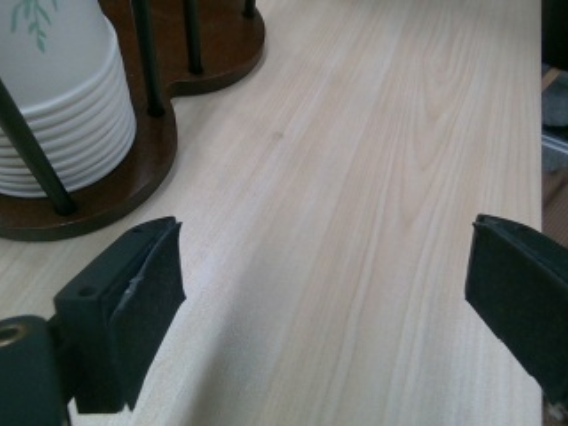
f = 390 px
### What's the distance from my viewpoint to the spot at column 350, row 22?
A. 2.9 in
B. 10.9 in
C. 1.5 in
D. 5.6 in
B. 10.9 in

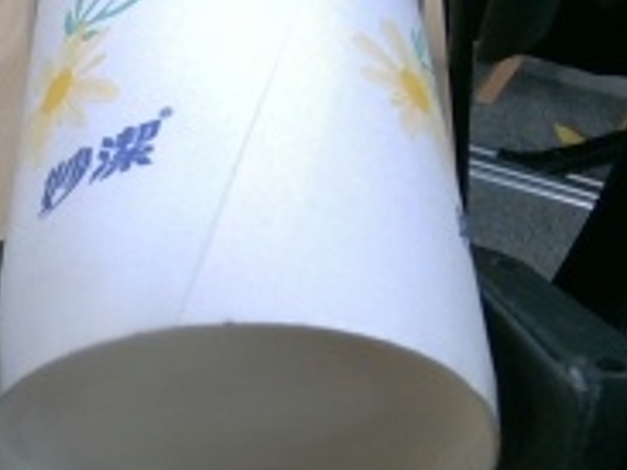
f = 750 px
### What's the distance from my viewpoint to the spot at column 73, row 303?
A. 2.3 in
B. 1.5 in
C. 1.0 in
A. 2.3 in

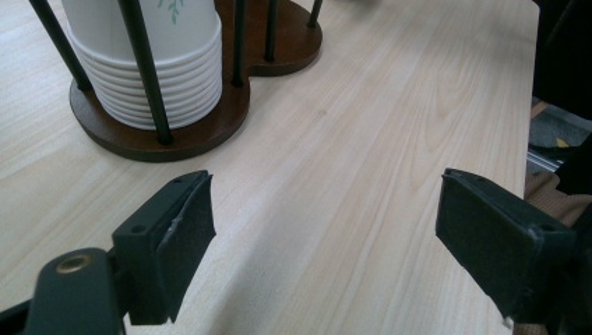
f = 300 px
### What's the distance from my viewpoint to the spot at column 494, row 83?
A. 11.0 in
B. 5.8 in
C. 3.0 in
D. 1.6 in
A. 11.0 in

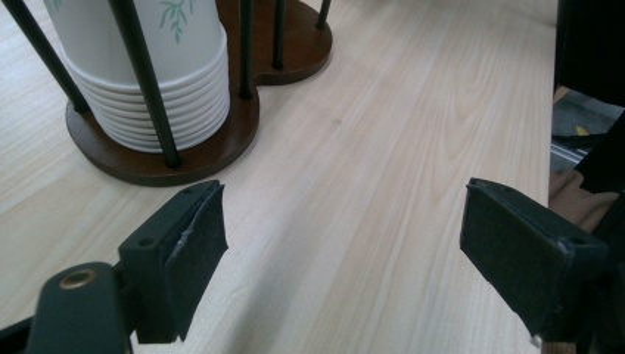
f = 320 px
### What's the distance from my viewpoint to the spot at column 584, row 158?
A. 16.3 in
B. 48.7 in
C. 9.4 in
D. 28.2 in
A. 16.3 in

